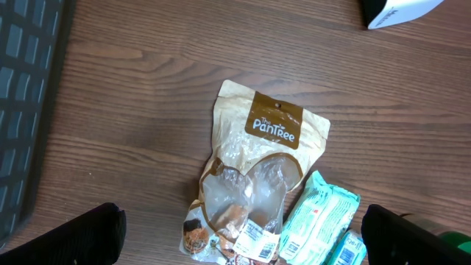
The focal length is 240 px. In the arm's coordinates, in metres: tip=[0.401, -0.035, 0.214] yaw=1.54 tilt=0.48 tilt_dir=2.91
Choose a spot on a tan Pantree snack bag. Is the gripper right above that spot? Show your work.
Tan Pantree snack bag: at (270, 135)
Where the gripper would land: (218, 162)
Error right in the image ≈ 0.061 m
Error up in the image ≈ 0.034 m
Image right, in the arm's axes = (cos(yaw), sin(yaw)) = (cos(1.54), sin(1.54)) = (0.031, 1.000)
Image up, in the arm's axes = (-sin(yaw), cos(yaw)) = (-1.000, 0.031)
Move = error right · image right + error up · image up = 0.061 · (0.031, 1.000) + 0.034 · (-1.000, 0.031) = (-0.032, 0.062) m
Target = tip + move = (0.401, -0.035) + (-0.032, 0.062) = (0.369, 0.027) m
Length of the move = √((-0.032)² + 0.062²) = 0.070 m
Lined up (within 0.02 m)? 0.070 ≥ 0.02, so no
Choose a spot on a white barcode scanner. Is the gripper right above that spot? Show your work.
White barcode scanner: at (386, 12)
Where the gripper would land: (218, 162)
Error right in the image ≈ 0.200 m
Error up in the image ≈ 0.185 m
Image right, in the arm's axes = (cos(yaw), sin(yaw)) = (cos(1.54), sin(1.54)) = (0.031, 1.000)
Image up, in the arm's axes = (-sin(yaw), cos(yaw)) = (-1.000, 0.031)
Move = error right · image right + error up · image up = 0.200 · (0.031, 1.000) + 0.185 · (-1.000, 0.031) = (-0.179, 0.206) m
Target = tip + move = (0.401, -0.035) + (-0.179, 0.206) = (0.222, 0.171) m
Length of the move = √((-0.179)² + 0.206²) = 0.273 m
Lined up (within 0.02 m)? 0.273 ≥ 0.02, so no
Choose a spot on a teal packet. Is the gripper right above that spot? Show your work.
Teal packet: at (321, 216)
Where the gripper would land: (218, 162)
Error right in the image ≈ 0.131 m
Error up in the image ≈ -0.068 m
Image right, in the arm's axes = (cos(yaw), sin(yaw)) = (cos(1.54), sin(1.54)) = (0.031, 1.000)
Image up, in the arm's axes = (-sin(yaw), cos(yaw)) = (-1.000, 0.031)
Move = error right · image right + error up · image up = 0.131 · (0.031, 1.000) + (-0.068) · (-1.000, 0.031) = (0.072, 0.129) m
Target = tip + move = (0.401, -0.035) + (0.072, 0.129) = (0.473, 0.094) m
Length of the move = √(0.072² + 0.129²) = 0.148 m
Lined up (within 0.02 m)? 0.148 ≥ 0.02, so no
